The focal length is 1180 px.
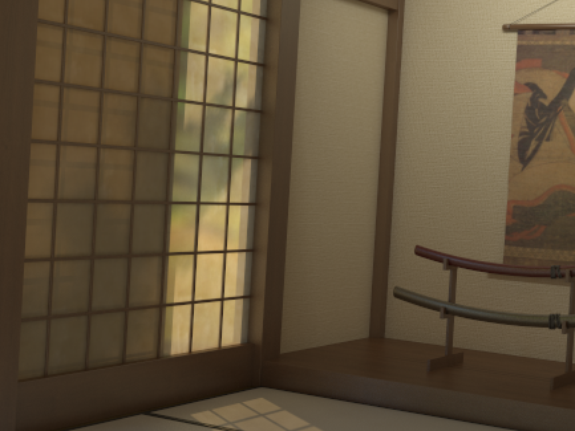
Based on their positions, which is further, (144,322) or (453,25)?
(453,25)

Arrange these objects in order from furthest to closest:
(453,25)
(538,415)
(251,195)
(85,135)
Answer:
1. (453,25)
2. (251,195)
3. (538,415)
4. (85,135)

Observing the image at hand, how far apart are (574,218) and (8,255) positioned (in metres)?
3.52

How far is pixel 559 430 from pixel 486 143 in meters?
2.23

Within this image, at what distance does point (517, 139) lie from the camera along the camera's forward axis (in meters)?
7.05

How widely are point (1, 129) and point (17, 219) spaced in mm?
373

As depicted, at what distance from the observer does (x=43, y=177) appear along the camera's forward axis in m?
4.99

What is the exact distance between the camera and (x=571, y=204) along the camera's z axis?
6874 mm

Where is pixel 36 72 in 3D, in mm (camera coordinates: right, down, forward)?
(-1042, -597, 4918)

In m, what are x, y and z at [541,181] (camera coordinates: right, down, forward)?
(1.51, -0.21, 6.98)

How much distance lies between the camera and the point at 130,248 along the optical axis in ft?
18.0

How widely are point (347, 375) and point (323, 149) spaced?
1.46m

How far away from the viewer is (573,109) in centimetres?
687

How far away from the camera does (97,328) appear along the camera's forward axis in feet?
17.6

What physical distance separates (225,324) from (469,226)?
1.86 metres

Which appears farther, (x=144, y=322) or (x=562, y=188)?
(x=562, y=188)

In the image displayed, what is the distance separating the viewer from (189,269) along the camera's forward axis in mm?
5904

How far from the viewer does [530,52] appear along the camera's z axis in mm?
7006

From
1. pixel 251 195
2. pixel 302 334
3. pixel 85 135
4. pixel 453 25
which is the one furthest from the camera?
pixel 453 25

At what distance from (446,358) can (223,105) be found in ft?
6.13

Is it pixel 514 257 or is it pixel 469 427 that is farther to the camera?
pixel 514 257

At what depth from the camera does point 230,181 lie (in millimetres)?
6142

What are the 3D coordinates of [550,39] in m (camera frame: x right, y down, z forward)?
(1.56, -1.05, 6.94)
